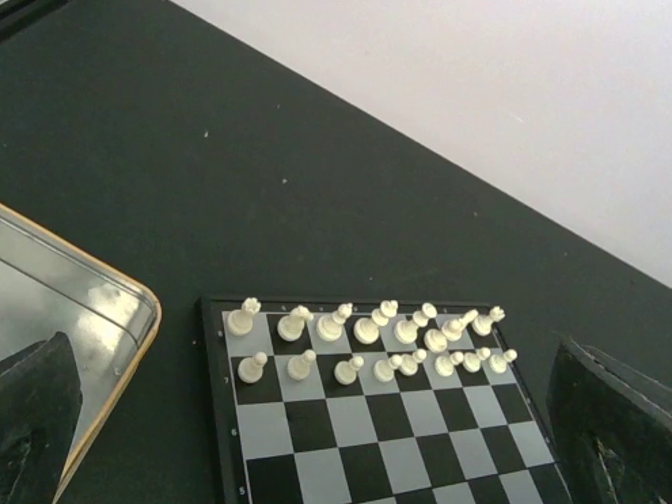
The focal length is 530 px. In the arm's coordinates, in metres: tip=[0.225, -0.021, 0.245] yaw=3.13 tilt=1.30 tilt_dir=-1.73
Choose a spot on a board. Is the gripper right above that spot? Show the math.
Board: at (417, 443)
Where the gripper would land: below the picture
Error right in the picture ~ 0.191 m
Error up in the picture ~ 0.100 m
Picture right, in the arm's axes = (cos(yaw), sin(yaw)) = (cos(3.13), sin(3.13)) = (-1.000, 0.012)
Picture up, in the arm's axes = (-sin(yaw), cos(yaw)) = (-0.012, -1.000)
Move = error right * picture right + error up * picture up = 0.191 * (-1.000, 0.012) + 0.100 * (-0.012, -1.000) = (-0.192, -0.098) m
New position = tip + move = (0.225, -0.021) + (-0.192, -0.098) = (0.033, -0.119) m
Length of the move = sqrt((-0.192)**2 + (-0.098)**2) = 0.216 m
Lined up (within 0.02 m)? 0.216 >= 0.02, so no
